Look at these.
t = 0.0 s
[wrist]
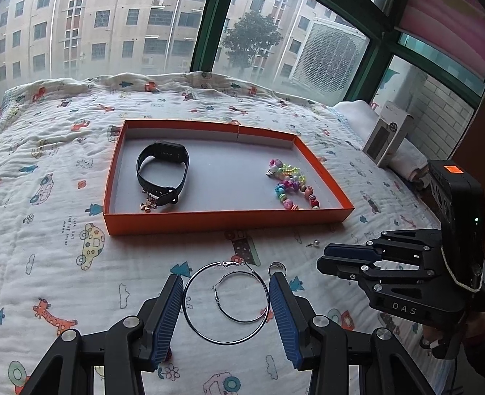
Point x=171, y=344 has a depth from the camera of 5.2 inches.
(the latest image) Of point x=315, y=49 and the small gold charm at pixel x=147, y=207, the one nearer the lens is the small gold charm at pixel x=147, y=207.
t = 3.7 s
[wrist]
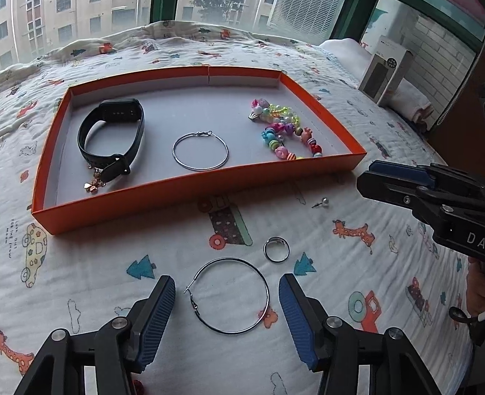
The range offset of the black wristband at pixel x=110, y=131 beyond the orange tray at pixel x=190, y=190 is 1.6 inches.
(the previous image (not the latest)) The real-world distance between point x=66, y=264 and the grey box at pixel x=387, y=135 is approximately 27.0 inches.
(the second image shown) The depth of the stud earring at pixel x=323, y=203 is 7.4 inches.
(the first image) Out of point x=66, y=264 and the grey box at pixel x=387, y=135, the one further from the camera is the grey box at pixel x=387, y=135.
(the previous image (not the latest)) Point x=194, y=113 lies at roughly 16.3 inches from the camera.
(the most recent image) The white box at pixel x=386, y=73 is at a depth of 15.1 inches.
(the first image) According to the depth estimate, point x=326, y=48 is 23.6 inches from the camera.
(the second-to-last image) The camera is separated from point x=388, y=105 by 18.2 inches.
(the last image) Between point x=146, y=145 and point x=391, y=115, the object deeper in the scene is point x=391, y=115.
